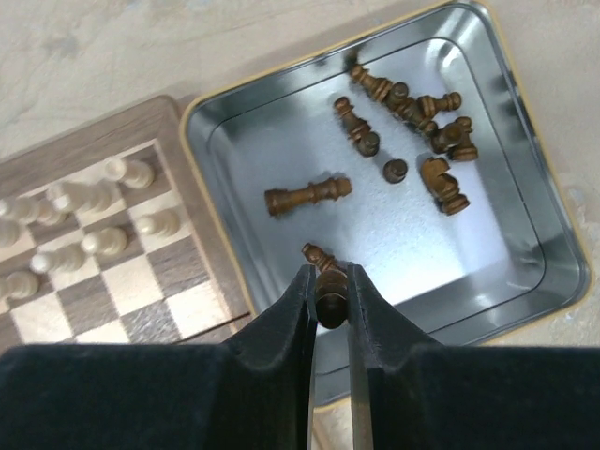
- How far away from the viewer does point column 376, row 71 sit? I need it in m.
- 0.266 m
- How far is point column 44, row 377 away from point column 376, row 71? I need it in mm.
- 267 mm
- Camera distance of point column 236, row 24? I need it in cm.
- 27.7 cm
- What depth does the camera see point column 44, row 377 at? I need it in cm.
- 3.4 cm
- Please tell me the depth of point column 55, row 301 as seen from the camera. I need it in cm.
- 26.2 cm
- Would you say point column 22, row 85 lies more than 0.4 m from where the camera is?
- No
